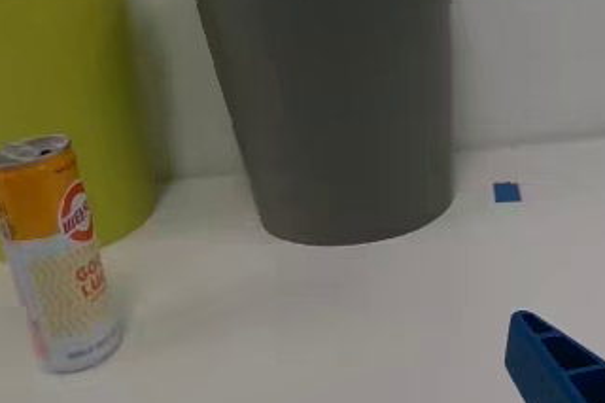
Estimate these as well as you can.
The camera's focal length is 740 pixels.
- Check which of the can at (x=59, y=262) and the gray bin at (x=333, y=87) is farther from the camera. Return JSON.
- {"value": "gray bin"}
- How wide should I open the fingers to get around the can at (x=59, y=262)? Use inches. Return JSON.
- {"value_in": 2.1}
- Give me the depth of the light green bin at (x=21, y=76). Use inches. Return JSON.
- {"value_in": 21.7}
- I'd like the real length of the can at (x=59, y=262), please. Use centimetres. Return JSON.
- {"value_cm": 13.9}
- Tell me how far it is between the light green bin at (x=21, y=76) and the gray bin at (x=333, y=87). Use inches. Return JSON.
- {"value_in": 9.1}
